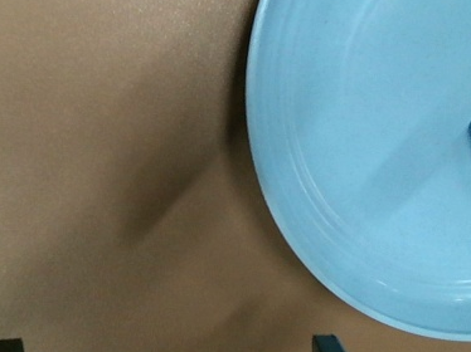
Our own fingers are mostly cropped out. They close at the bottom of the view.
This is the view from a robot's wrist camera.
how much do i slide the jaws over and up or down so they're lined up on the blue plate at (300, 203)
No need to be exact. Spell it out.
right by two inches, up by two inches

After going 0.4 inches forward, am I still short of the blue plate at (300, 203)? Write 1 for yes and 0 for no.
1

